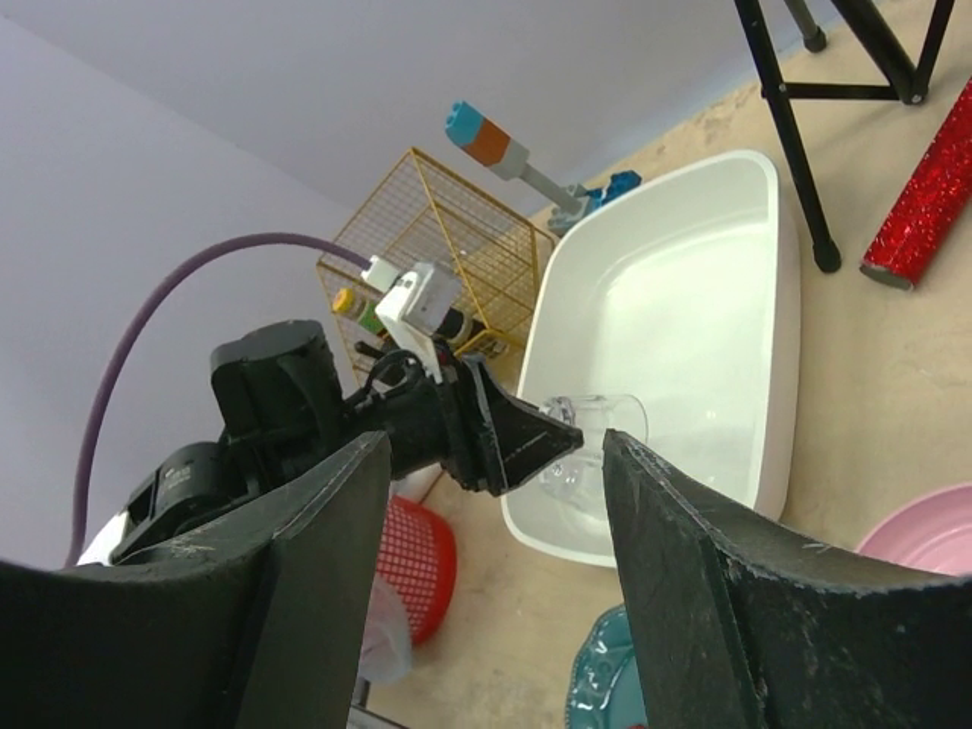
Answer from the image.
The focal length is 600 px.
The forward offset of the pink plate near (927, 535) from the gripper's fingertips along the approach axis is 0.073 meters.
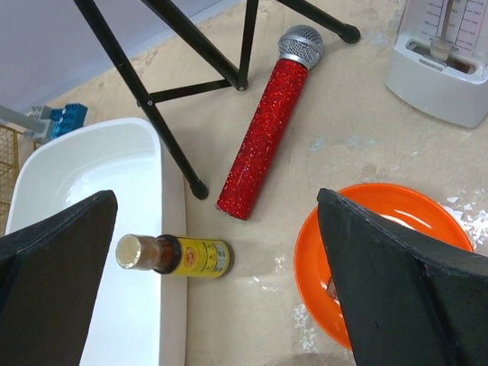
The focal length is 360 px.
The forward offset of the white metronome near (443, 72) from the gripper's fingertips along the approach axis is 0.151 meters.
